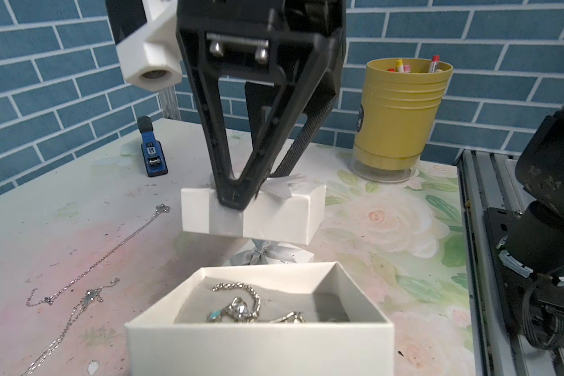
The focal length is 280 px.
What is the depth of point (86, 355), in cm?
25.2
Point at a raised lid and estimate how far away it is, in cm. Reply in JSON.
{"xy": [283, 217], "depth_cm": 16.6}
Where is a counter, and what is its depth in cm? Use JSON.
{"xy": [2, 230], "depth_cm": 39.1}
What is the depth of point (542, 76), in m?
0.448
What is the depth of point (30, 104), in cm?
50.6
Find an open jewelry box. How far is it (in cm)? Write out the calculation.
Location: (258, 371)
Opposite edges: (127, 344), (393, 354)
Span in the image = √((393 - 127)² + (354 - 344)²) = 266 px
Actual span ≈ 6.4 cm
Distance = focal length × actual span / span in the image = 280 × 6.4 / 266 = 6.7 cm
